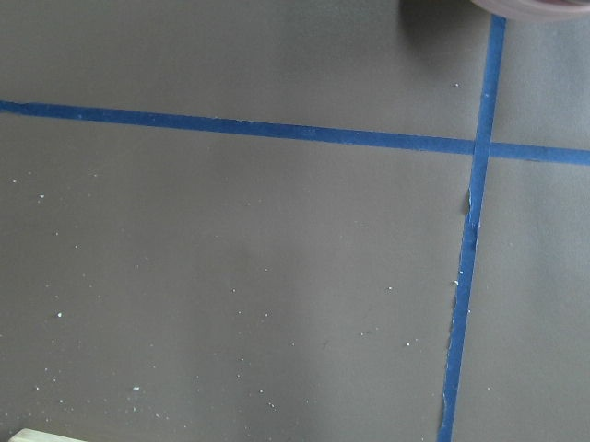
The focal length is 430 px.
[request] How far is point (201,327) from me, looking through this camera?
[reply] 31.8 cm
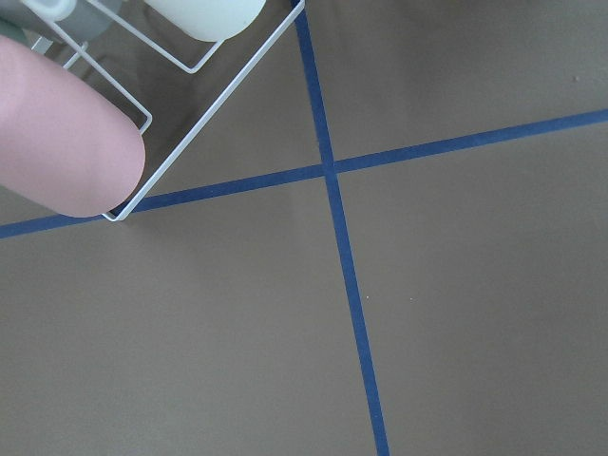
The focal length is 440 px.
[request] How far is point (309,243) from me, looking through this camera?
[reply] 35.3 cm
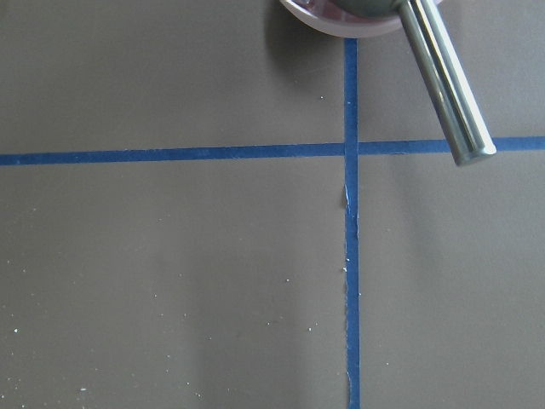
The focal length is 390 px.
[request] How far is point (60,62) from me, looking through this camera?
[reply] 34.1 cm
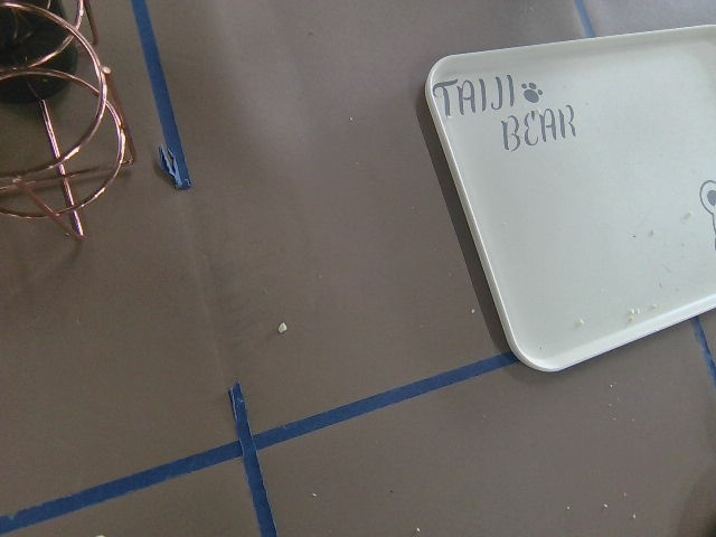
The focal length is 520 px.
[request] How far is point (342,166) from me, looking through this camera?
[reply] 39.5 cm
